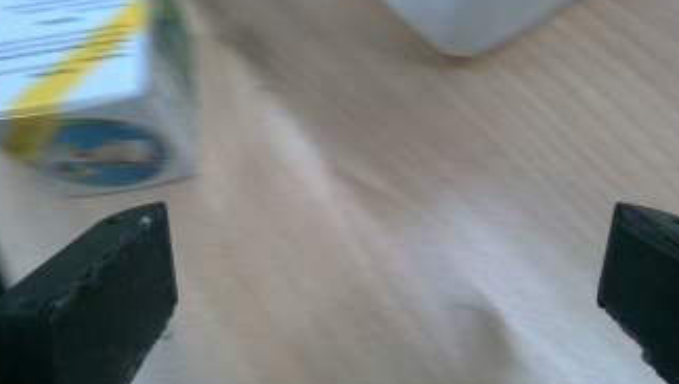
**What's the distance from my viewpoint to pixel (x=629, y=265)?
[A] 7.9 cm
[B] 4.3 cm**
[A] 7.9 cm

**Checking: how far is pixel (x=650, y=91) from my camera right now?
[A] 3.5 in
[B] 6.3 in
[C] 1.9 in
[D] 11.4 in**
[B] 6.3 in

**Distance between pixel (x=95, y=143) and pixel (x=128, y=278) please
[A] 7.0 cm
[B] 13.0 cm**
[A] 7.0 cm

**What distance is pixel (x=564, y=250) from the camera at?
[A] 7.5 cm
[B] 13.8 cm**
[B] 13.8 cm

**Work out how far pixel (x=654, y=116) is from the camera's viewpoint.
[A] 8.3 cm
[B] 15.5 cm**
[B] 15.5 cm

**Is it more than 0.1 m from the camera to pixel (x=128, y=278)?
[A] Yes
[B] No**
[B] No

